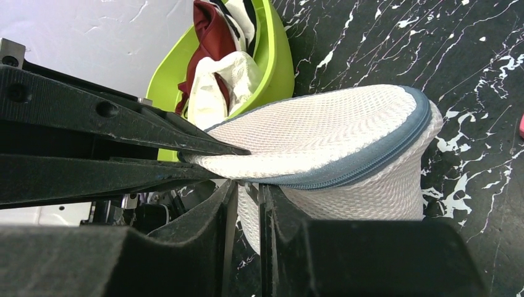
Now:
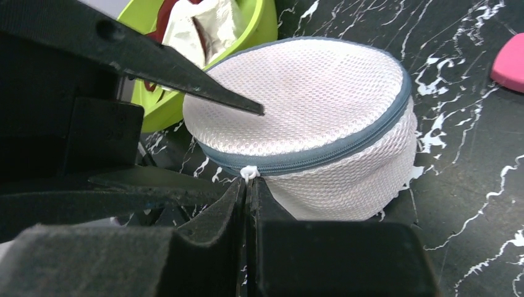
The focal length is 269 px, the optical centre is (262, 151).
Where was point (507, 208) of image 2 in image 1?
out of view
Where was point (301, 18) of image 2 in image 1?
[317, 68]
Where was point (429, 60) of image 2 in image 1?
[448, 114]
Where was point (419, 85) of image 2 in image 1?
[439, 140]
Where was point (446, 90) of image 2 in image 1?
[469, 147]
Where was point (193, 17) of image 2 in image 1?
[215, 73]
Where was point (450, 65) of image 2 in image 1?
[472, 119]
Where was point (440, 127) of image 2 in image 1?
[464, 189]
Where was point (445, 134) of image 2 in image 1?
[470, 197]
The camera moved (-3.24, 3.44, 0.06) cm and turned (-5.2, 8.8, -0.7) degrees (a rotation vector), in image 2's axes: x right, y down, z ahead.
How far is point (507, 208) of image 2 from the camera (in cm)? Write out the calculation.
Same point in image 1: out of view, so can't triangulate
Estimated depth: about 20.8 cm
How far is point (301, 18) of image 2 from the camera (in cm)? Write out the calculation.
Same point in image 1: (317, 68)
Lens distortion: small
With the camera's turn undone = (317, 68) rotated by (5.2, -8.8, 0.7) degrees = (277, 43)
Disparity in y = 43 - 18 = 25 px
Pixels from centre = 43 - 151 = -108 px
Depth = (focal length * move down - pixels from centre * move ahead) / disparity = (269 * 3.44 - (-108) * 0.06) / 25 = (925.36 - (-6.48)) / 25 = 931.84 / 25 = 37.3 cm
